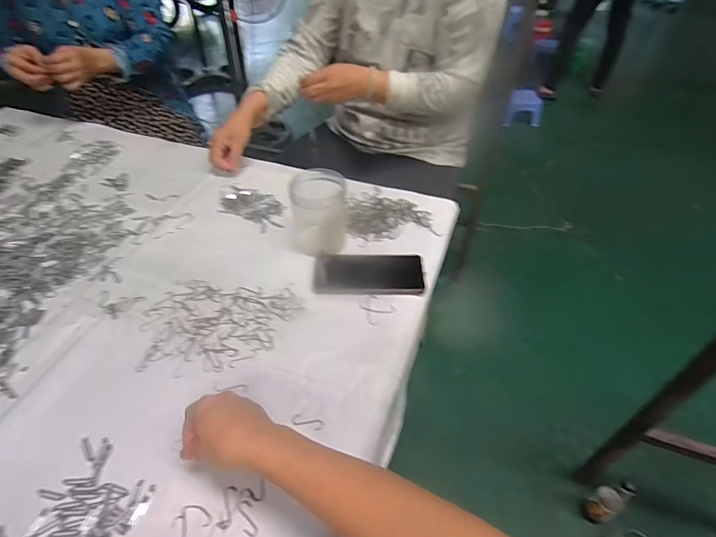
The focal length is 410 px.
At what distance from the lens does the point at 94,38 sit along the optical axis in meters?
1.098

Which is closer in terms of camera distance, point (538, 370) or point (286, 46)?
point (286, 46)

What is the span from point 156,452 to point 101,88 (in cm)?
110.4

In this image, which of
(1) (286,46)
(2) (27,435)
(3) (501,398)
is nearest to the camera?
(2) (27,435)

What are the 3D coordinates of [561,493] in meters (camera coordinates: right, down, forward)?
(0.537, 0.595, 1.105)

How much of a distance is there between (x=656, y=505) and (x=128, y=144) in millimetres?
1667

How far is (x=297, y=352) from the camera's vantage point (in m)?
0.543

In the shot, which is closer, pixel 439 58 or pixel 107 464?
pixel 107 464

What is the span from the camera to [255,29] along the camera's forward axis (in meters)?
2.289

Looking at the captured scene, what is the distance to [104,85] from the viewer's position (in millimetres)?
1131

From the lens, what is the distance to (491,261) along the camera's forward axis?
90.35 inches

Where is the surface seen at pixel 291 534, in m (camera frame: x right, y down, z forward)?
(-0.063, 0.252, 0.388)

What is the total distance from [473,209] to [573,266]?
731mm

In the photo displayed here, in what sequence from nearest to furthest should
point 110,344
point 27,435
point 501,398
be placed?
point 27,435
point 110,344
point 501,398

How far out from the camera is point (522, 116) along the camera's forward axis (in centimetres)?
255.9

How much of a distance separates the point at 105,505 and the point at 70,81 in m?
0.960

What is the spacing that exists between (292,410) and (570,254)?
197.7 centimetres

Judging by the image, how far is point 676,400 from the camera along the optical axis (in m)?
0.875

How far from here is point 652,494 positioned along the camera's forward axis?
1.165 metres

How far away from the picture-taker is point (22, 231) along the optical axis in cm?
70.3

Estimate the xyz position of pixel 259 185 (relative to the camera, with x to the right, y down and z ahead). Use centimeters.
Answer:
(-19.9, -16.5, 81.9)

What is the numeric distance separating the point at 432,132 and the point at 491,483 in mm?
942

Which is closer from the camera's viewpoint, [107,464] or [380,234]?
[107,464]
